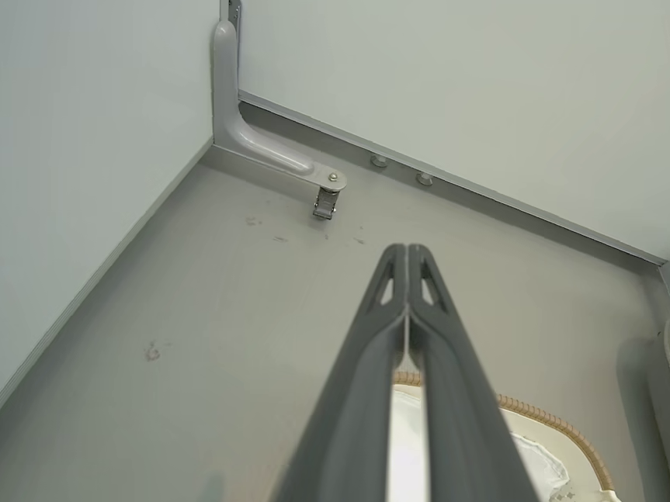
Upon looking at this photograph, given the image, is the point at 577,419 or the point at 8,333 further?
the point at 577,419

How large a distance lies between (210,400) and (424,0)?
57.6 cm

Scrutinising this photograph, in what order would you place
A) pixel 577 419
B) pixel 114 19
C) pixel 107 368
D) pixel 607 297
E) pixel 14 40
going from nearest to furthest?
pixel 14 40, pixel 114 19, pixel 107 368, pixel 577 419, pixel 607 297

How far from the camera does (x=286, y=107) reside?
0.674 m

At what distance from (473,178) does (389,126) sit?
187 mm

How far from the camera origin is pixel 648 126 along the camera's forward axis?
515 mm

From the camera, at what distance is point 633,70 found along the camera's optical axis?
465mm

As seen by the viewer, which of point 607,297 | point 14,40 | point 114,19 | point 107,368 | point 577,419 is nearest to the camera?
point 14,40

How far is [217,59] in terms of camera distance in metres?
0.481

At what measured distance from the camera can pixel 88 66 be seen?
0.307 m

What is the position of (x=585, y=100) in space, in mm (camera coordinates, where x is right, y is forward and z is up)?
(383, 517, 232)

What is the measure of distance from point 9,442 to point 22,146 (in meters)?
0.304

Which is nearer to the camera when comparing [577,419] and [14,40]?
[14,40]

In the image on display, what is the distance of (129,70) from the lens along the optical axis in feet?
1.154

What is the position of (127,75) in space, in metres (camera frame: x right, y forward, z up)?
(-0.181, 0.352, 0.155)

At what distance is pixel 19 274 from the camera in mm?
327

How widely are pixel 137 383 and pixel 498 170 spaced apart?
62.8 centimetres

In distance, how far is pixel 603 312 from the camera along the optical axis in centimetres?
68.5

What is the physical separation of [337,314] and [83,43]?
1.348 feet

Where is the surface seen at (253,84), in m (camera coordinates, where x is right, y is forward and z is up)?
(-0.136, 0.655, 0.284)

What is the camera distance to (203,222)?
0.604 metres

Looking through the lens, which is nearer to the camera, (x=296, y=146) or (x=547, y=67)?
(x=547, y=67)

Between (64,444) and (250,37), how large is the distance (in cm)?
57.1
